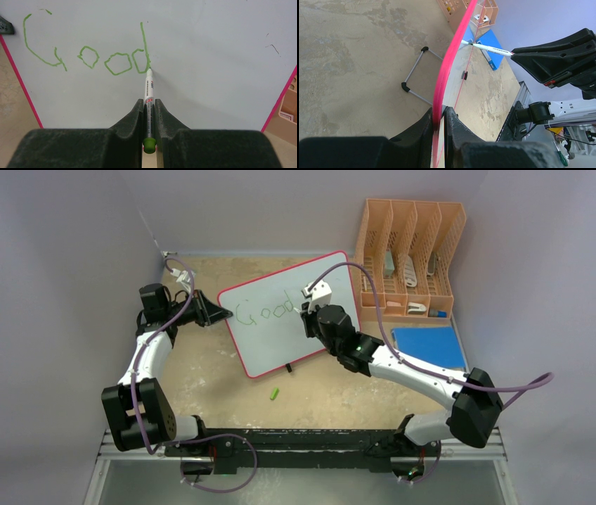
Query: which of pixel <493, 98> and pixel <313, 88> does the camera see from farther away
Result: Pixel <493, 98>
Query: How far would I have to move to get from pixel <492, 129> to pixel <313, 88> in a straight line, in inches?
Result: 19.9 in
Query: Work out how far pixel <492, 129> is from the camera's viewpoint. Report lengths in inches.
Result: 21.4 in
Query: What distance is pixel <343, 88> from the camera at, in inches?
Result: 10.6 in
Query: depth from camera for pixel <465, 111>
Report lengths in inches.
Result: 18.7 in
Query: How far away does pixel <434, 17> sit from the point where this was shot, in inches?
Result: 20.3 in
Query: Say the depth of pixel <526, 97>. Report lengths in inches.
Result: 33.7 in
